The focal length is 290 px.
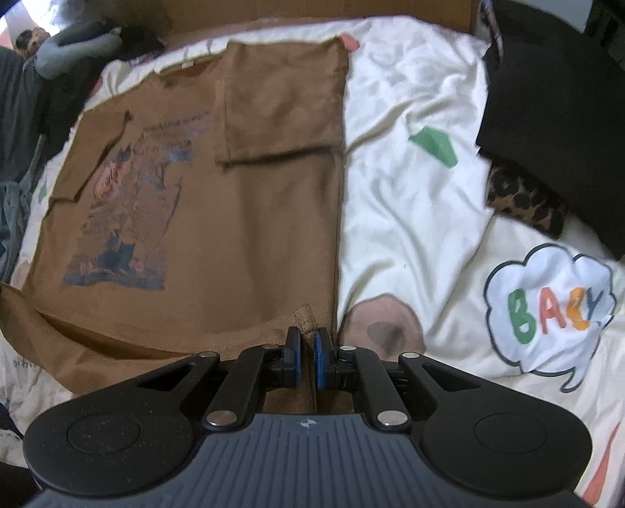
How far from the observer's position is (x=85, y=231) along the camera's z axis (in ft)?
1.13

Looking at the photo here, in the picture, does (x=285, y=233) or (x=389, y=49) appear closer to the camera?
(x=285, y=233)

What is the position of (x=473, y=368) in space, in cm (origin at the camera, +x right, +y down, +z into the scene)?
(13.8, 8.6, 20.4)

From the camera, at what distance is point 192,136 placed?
34.3 cm

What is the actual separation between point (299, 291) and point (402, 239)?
0.10 metres

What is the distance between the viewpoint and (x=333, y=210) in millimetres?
269

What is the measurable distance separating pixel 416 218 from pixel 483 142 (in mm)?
105

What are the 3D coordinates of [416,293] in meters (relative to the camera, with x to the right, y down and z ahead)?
(0.089, 0.023, 0.228)

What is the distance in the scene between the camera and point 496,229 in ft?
0.76

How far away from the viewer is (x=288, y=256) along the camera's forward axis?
261mm

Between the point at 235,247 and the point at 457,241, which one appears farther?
the point at 235,247

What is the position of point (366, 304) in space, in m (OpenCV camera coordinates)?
(0.049, 0.032, 0.239)

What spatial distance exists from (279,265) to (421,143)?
0.20m

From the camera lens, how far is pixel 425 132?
27.8cm

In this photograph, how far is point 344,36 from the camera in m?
0.36

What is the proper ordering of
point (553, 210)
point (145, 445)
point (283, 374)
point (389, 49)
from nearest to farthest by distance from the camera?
point (145, 445), point (283, 374), point (553, 210), point (389, 49)

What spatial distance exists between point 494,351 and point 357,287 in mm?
135

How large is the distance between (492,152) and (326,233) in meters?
0.18

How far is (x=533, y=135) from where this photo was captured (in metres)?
0.19

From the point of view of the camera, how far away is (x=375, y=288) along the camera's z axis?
0.24 meters

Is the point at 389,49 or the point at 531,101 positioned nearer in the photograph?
the point at 531,101

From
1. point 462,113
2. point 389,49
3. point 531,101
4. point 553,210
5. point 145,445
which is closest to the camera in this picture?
point 145,445

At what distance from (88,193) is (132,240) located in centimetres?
17.9
